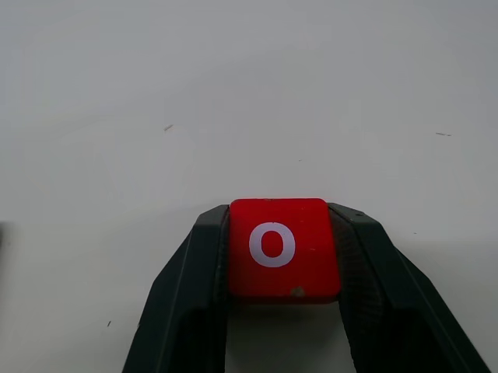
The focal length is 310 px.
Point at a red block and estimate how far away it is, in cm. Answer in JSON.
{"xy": [282, 259], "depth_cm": 8.4}
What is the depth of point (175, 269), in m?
0.067
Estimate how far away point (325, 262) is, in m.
0.083
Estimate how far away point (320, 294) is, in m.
0.080
